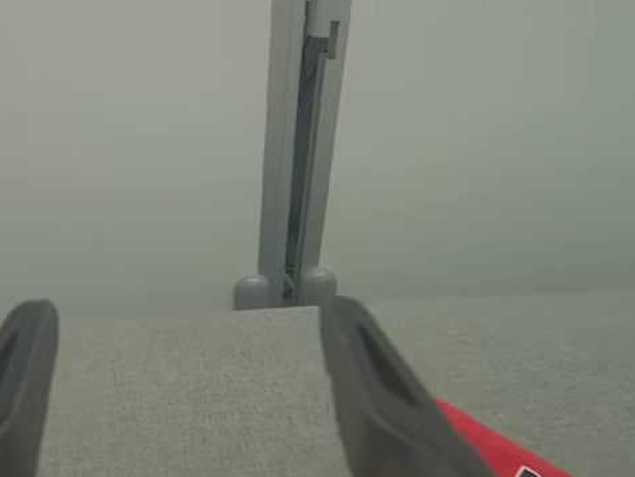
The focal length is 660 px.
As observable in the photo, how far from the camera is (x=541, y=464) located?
10.01 inches

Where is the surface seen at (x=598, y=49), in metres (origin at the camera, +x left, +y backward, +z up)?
(-0.269, -0.702, 0.185)

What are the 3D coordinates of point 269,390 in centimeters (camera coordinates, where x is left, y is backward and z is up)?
(2.6, -34.4, -7.9)

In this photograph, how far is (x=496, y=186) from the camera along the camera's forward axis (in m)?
0.75

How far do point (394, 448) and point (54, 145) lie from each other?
0.59m

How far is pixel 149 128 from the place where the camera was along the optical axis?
2.025 feet

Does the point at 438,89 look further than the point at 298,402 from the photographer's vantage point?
Yes

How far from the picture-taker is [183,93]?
612mm

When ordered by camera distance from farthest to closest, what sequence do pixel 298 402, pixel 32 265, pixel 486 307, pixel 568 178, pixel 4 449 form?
pixel 568 178, pixel 32 265, pixel 486 307, pixel 298 402, pixel 4 449

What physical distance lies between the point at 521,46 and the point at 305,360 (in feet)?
1.46

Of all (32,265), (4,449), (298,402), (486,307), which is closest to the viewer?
(4,449)

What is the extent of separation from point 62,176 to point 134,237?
0.10 meters

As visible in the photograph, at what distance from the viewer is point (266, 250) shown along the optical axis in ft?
2.34

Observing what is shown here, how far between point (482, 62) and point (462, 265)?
8.94 inches

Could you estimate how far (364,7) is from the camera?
0.63 m

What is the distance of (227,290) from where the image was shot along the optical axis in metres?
0.72

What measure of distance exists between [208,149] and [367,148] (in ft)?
0.54

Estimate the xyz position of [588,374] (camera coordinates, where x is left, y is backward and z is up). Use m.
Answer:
(-0.146, -0.384, -0.074)

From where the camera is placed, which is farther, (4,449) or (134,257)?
(134,257)

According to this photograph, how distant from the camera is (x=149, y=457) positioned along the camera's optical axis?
0.29m

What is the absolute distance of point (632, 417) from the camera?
1.145ft

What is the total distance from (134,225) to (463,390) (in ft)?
1.34

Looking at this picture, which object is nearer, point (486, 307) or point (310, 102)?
point (486, 307)
